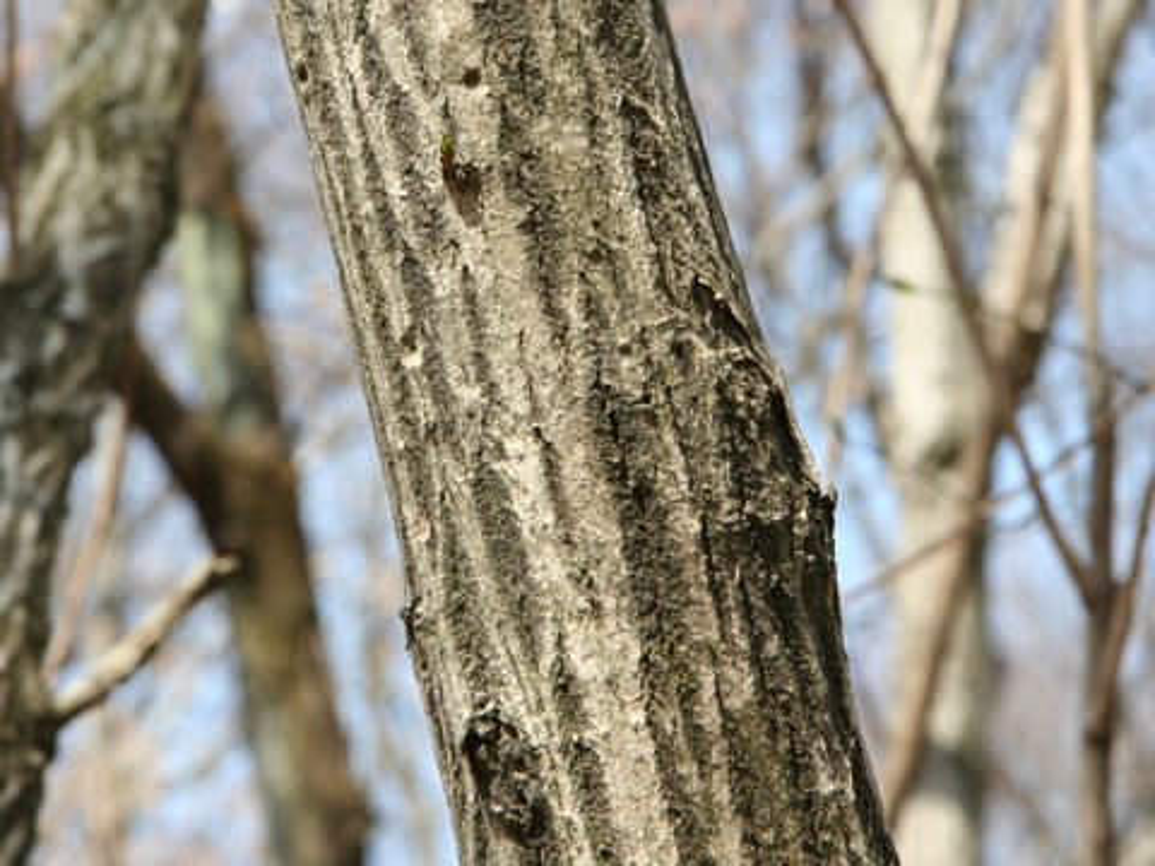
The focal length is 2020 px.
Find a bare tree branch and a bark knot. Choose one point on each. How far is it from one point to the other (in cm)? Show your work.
Bare tree branch: pixel (140, 641), depth: about 117.0 cm
Bark knot: pixel (506, 778), depth: about 67.7 cm
Gap across the image: about 22.9 cm
Depth gap = 117.0 - 67.7 = 49.3 cm
Straight-line distance = sqrt(gap across the image^2 + depth gap^2) = sqrt(22.9^2 + 49.3^2) = 54.4 cm
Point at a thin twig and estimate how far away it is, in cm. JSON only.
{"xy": [90, 547], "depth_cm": 123.9}
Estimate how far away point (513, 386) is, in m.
0.68
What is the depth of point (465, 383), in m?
0.68
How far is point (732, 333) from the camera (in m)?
0.69
